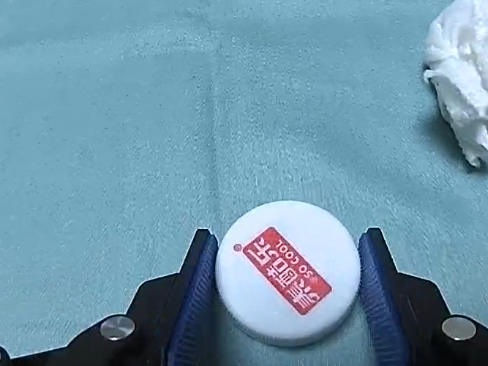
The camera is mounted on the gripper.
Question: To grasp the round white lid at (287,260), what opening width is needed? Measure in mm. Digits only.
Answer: 38

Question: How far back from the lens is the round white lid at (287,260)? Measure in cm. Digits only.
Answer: 11.4

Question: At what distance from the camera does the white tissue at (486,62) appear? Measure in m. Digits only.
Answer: 0.133

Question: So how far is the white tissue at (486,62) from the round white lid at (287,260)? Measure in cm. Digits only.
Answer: 8.6

